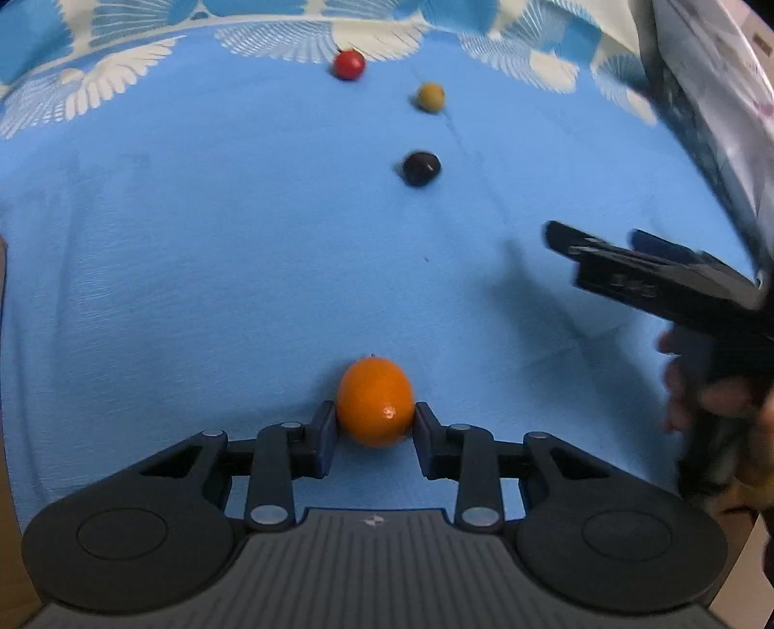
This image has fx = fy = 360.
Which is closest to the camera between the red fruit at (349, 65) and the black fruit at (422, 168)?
the black fruit
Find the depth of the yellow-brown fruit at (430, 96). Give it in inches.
approx. 10.5 inches
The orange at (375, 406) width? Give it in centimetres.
approx. 3.2 centimetres
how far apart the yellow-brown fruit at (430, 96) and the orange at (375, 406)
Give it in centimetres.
approx. 26.9 centimetres
